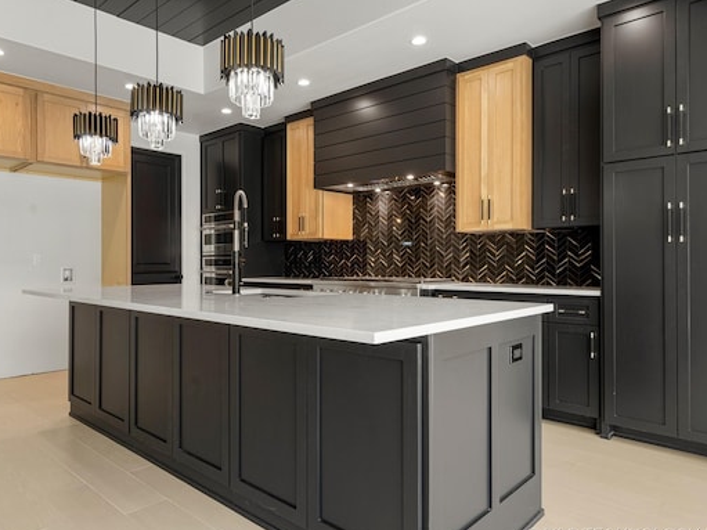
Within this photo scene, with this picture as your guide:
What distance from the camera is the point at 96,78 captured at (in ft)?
13.9

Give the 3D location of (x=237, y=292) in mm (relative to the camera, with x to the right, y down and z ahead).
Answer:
(-708, 168, 3104)

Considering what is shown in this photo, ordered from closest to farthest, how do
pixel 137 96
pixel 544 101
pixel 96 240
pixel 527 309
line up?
pixel 527 309
pixel 137 96
pixel 544 101
pixel 96 240

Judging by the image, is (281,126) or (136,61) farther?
(281,126)

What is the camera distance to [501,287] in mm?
3802

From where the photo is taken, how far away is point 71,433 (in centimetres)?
325

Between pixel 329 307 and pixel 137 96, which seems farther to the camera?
pixel 137 96

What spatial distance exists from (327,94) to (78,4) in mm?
2174

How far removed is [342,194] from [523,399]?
3695 millimetres

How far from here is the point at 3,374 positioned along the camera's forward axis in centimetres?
483

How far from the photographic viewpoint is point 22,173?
490 cm

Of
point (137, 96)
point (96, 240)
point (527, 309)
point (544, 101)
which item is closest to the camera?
point (527, 309)

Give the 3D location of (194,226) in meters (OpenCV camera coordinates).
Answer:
(-1.96, -0.48, 6.24)

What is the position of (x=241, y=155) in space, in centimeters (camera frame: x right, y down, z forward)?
(-127, -124, 576)

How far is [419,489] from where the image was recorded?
1.62 meters

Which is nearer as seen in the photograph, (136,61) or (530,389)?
(530,389)

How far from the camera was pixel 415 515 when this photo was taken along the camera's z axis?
5.29ft

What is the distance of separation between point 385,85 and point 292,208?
1.73m

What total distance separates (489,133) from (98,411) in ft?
11.2

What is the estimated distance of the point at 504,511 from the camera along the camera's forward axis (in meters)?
1.98

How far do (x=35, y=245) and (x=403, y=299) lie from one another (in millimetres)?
4218

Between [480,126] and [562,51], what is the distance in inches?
29.3

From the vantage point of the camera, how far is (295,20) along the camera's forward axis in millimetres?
3825
